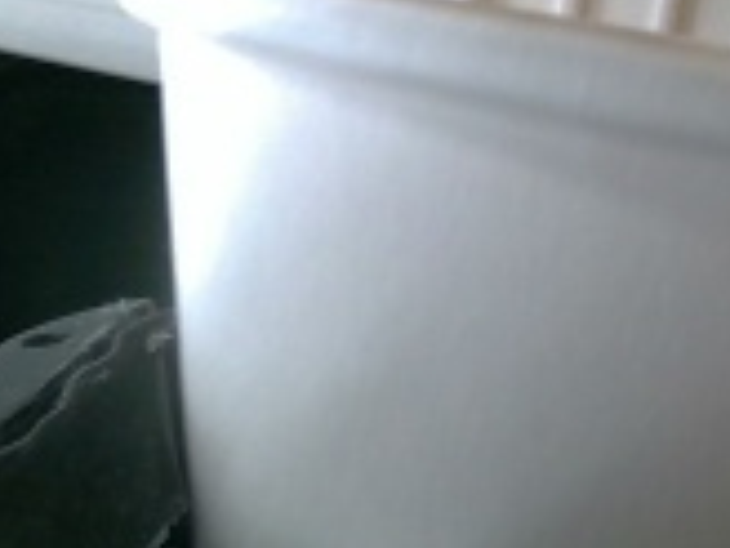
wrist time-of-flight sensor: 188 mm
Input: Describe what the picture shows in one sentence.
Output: A blurry close-up of a smooth, pale surface with a bright glare at its upper left, next to a dark area with a torn-looking, see-through piece at the lower left.
Input: Camera distance of the surface at (113, 536), in cm?
Output: 7.8 cm.
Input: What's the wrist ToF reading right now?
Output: 188 mm
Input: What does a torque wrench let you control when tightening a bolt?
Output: How much torque is applied
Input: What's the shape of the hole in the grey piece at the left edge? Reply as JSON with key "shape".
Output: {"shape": "oval"}
Input: The surface at (60, 492) and the spot at (687, 483): which one is nearer to the camera?
Output: The spot at (687, 483).
Input: Say how far the surface at (117, 51) is from the spot at (687, 483). I need it in cm.
Output: 14.3 cm.
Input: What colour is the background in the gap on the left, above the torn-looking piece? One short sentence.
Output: It's very dark, close to black.
Input: What depth does the camera see the surface at (353, 171) at, in cm?
Output: 5.3 cm.
